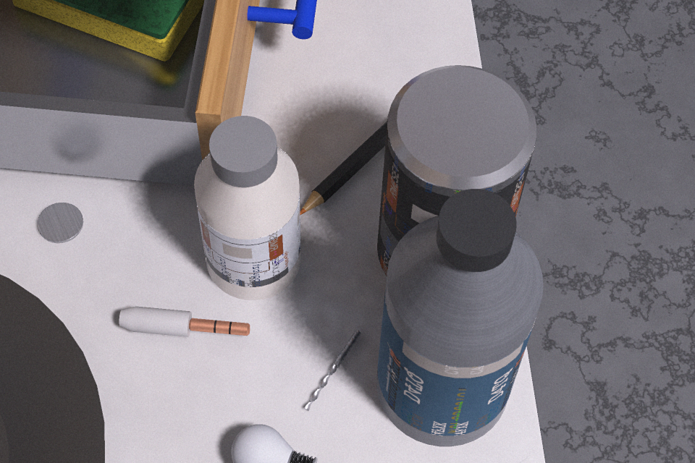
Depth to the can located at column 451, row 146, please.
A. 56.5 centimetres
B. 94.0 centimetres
A
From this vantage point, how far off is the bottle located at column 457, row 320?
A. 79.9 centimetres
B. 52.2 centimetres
B
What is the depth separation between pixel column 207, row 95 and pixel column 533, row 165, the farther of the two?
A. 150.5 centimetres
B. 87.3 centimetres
B
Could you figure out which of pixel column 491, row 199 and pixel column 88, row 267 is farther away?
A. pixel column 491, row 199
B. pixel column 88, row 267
B
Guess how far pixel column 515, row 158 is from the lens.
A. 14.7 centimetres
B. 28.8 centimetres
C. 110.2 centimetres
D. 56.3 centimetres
D
